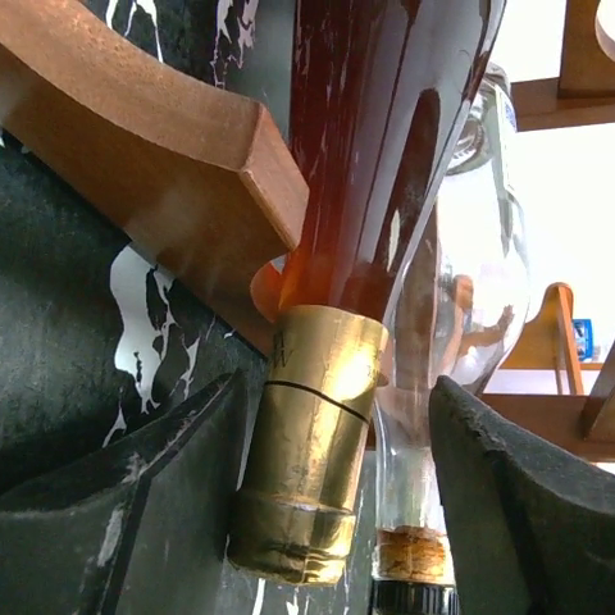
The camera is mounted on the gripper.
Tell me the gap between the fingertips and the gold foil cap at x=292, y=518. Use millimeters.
42
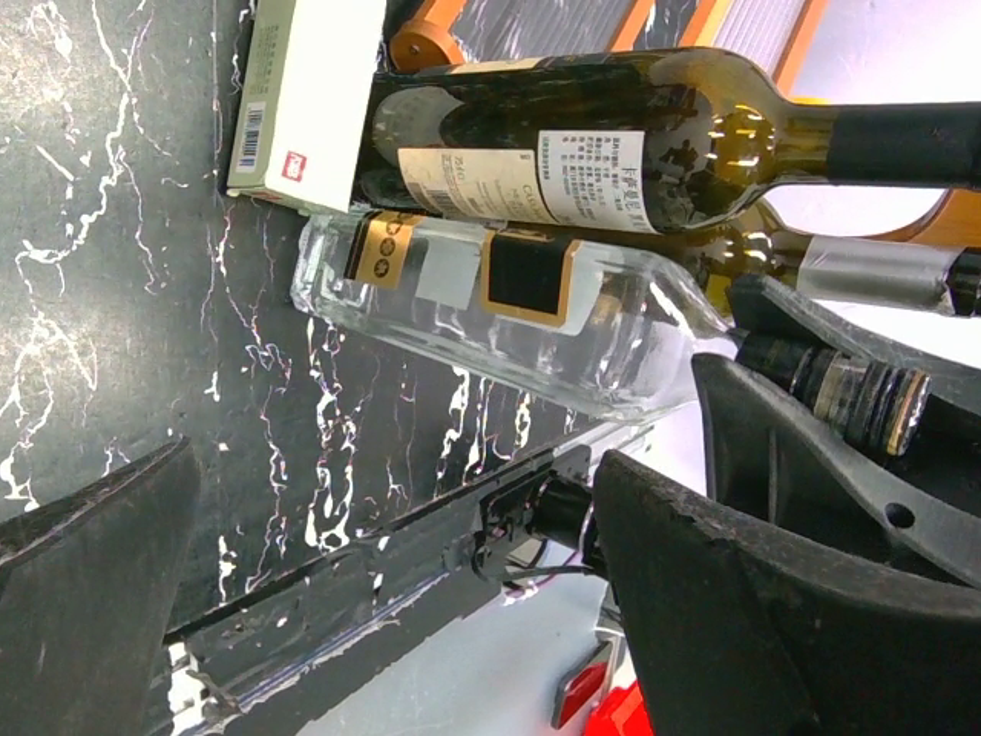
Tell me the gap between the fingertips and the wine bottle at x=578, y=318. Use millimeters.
137
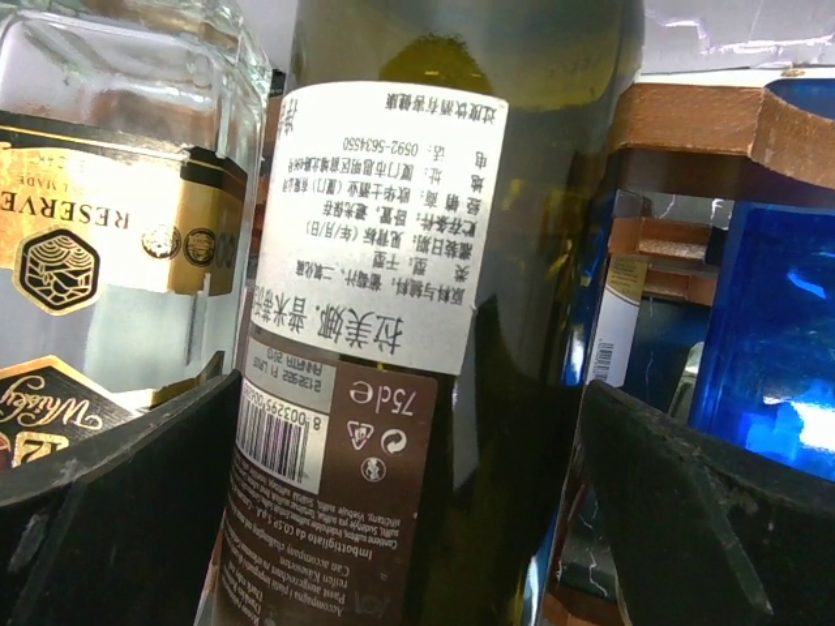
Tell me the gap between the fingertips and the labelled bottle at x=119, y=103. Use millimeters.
101
